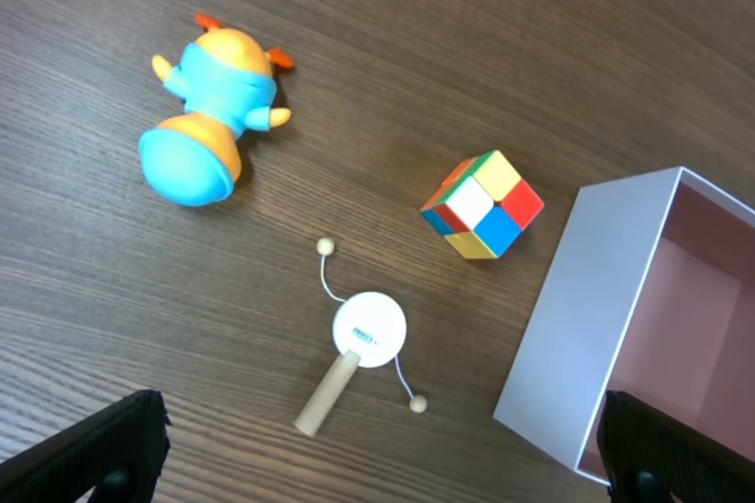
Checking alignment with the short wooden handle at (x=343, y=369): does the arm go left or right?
Pretty sure it's left.
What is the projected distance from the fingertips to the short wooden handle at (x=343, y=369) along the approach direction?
15.9cm ahead.
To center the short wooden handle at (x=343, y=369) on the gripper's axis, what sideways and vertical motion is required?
Move 2.7cm to the left and 12.5cm down.
